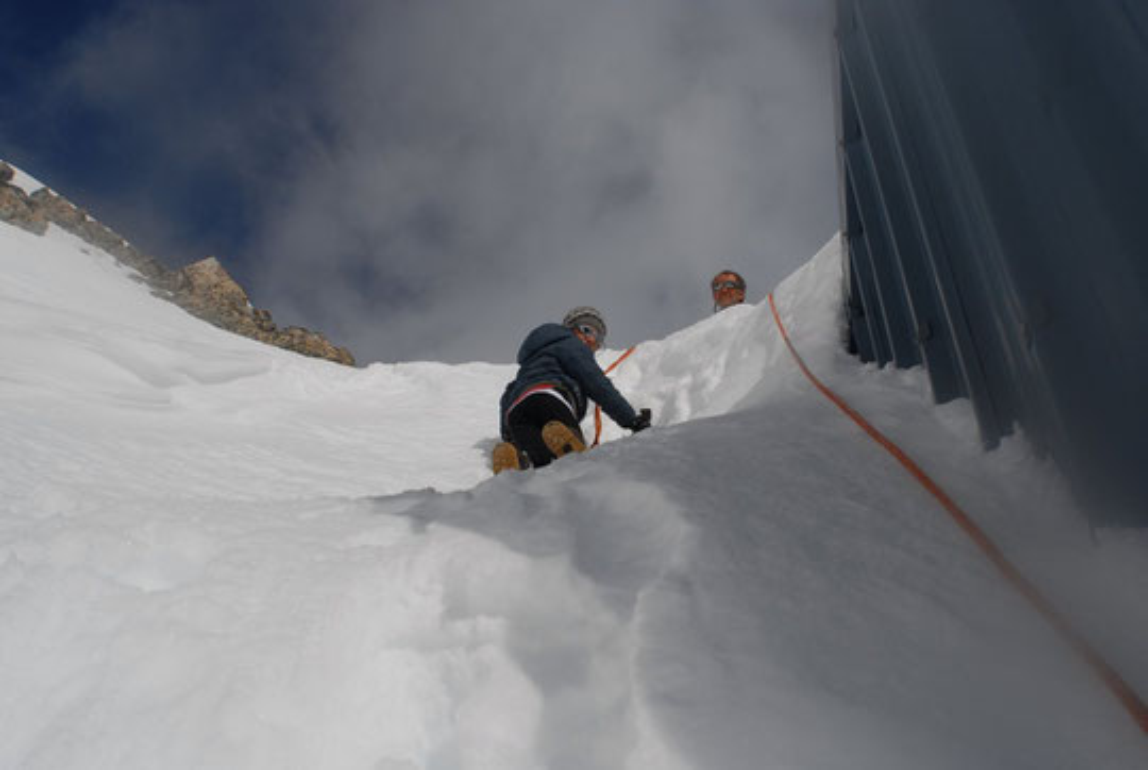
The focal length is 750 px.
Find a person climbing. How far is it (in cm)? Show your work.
Location: (558, 394)
Opposite edges: (517, 469), (600, 313)
Size in the image = √((600 − 517)² + (469 − 313)²) = 177 px
Real size ≈ 110.3 cm
Depth = focal length × real size / size in the image = 750 × 110.3 / 177 = 467.4 cm
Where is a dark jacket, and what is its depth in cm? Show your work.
Location: (564, 373)
Opposite edges: (519, 352), (636, 415)
Size in the image = √((636 − 519)² + (415 − 352)²) = 133 px
Real size ≈ 85.5 cm
Depth = focal length × real size / size in the image = 750 × 85.5 / 133 = 482.1 cm
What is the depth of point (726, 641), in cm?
178.0
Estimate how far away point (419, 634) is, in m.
1.872
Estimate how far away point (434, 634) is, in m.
1.873
